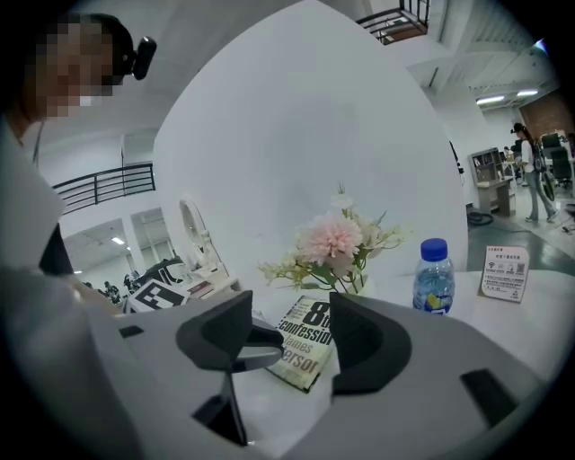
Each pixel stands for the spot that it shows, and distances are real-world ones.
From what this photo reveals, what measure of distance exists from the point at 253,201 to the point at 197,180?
2.335 feet

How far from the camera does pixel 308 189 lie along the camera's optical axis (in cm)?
47.9

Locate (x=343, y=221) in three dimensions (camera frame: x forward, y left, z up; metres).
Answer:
(0.130, -0.054, 0.004)

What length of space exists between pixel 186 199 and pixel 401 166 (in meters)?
1.532

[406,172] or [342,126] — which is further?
[342,126]

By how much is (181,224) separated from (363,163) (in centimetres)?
187.8

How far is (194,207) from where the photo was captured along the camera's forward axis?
1074 millimetres

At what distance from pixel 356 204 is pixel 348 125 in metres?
0.253

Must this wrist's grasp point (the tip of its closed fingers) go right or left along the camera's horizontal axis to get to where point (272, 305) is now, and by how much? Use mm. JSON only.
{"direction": "left", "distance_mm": 58}

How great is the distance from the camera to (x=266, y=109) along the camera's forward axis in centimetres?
46.6

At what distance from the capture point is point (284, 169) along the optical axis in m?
0.509

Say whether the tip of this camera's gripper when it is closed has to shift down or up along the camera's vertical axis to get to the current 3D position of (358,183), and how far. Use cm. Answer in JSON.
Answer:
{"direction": "up", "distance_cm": 18.3}

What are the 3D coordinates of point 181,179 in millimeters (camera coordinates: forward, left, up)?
(1173, 1152, 494)

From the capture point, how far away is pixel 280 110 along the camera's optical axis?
0.438 metres

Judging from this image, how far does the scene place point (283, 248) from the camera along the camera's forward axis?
624mm

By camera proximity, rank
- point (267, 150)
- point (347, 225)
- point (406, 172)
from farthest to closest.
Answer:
point (267, 150)
point (406, 172)
point (347, 225)

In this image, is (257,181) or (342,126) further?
(257,181)

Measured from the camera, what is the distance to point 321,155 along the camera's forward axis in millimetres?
420

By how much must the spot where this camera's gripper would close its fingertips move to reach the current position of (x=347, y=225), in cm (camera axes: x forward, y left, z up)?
(2.2, -6.4, 5.3)

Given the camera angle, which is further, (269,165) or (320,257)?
(269,165)

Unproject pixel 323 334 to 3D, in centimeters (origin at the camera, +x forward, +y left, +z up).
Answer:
(25.7, -7.8, -25.3)

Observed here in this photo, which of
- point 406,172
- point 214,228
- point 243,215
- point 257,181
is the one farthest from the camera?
point 214,228

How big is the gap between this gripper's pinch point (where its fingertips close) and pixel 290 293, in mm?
470

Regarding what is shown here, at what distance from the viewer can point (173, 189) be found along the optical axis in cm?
143.2

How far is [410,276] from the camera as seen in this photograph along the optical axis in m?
0.347

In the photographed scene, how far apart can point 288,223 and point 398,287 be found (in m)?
0.462

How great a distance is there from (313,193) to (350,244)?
1.232ft
